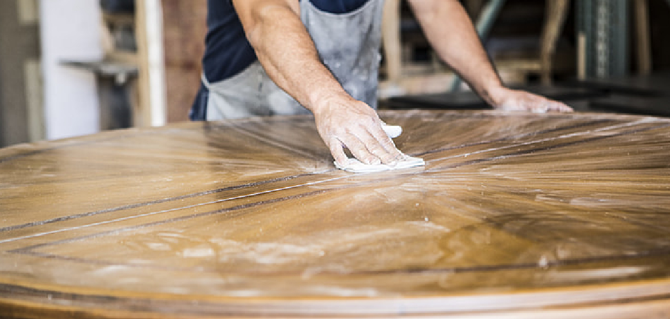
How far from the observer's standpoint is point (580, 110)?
2.34 metres

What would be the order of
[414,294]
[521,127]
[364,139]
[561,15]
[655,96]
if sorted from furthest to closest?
[561,15]
[655,96]
[521,127]
[364,139]
[414,294]

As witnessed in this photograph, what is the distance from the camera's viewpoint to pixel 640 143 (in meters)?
1.22

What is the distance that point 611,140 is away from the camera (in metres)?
1.27

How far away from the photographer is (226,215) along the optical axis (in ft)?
2.63

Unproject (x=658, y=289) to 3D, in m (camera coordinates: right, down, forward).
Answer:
(0.27, 0.11, 0.52)

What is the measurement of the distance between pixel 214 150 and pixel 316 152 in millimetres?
217

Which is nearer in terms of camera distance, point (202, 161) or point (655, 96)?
point (202, 161)

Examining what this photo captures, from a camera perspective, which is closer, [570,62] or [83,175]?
[83,175]

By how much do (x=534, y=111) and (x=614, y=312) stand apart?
125 centimetres

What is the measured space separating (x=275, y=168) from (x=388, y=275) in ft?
1.91

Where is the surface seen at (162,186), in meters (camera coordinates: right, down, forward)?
(-0.27, 0.04, 0.99)

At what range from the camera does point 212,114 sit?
6.71 feet

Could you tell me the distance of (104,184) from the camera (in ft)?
3.38

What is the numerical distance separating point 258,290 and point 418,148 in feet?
2.54

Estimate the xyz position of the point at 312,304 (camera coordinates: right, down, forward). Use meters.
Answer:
(-0.02, 0.12, 0.52)

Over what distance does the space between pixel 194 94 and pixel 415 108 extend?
1047 millimetres

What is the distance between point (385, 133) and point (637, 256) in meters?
0.56

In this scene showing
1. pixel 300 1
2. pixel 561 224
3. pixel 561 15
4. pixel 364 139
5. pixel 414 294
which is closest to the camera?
pixel 414 294

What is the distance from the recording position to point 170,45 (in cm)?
292

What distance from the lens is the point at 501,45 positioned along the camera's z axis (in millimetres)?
5984

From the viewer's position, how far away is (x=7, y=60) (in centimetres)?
438

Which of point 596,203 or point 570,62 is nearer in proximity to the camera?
point 596,203
